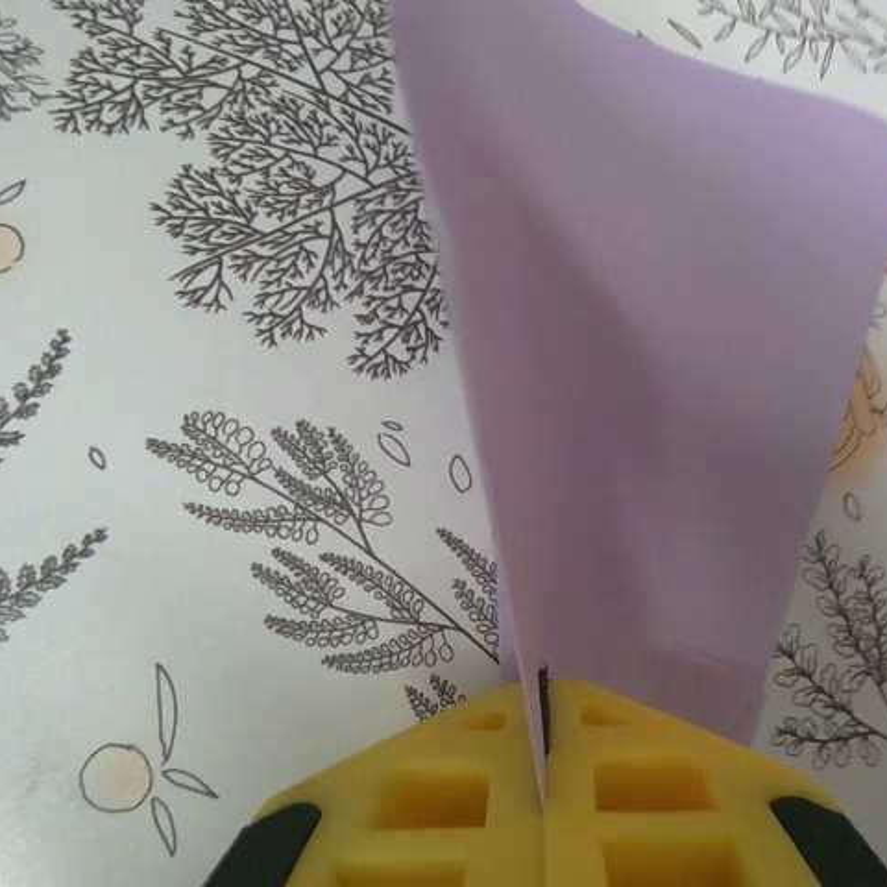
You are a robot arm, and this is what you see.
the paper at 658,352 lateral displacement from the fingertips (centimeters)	right by 1.9
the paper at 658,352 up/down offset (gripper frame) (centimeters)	up by 3.5
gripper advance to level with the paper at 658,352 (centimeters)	4.3
